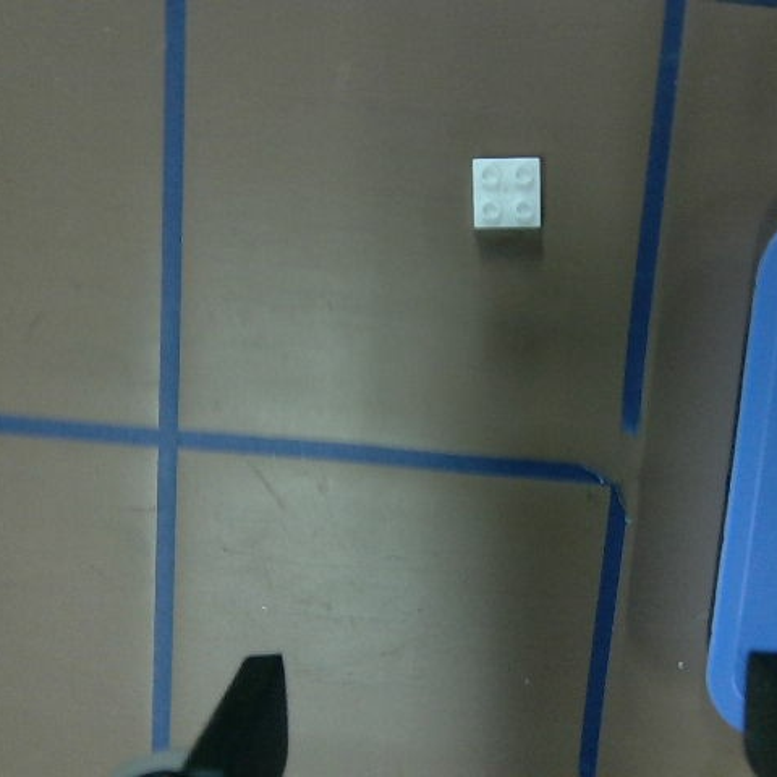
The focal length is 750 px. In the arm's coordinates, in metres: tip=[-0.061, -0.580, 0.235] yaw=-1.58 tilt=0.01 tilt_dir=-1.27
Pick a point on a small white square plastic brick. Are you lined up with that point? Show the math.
Small white square plastic brick: at (505, 185)
Spot straight below the gripper: (481, 449)
Error right in the image ≈ 0.014 m
Error up in the image ≈ 0.135 m
Image right, in the arm's axes = (cos(yaw), sin(yaw)) = (cos(-1.58), sin(-1.58)) = (-0.009, -1.000)
Image up, in the arm's axes = (-sin(yaw), cos(yaw)) = (1.000, -0.009)
Move = error right · image right + error up · image up = 0.014 · (-0.009, -1.000) + 0.135 · (1.000, -0.009) = (0.135, -0.015) m
New position = tip + move = (-0.061, -0.580) + (0.135, -0.015) = (0.074, -0.595) m
Length of the move = √(0.135² + (-0.015)²) = 0.136 m
Lined up (within 0.02 m)? 0.136 ≥ 0.02, so no
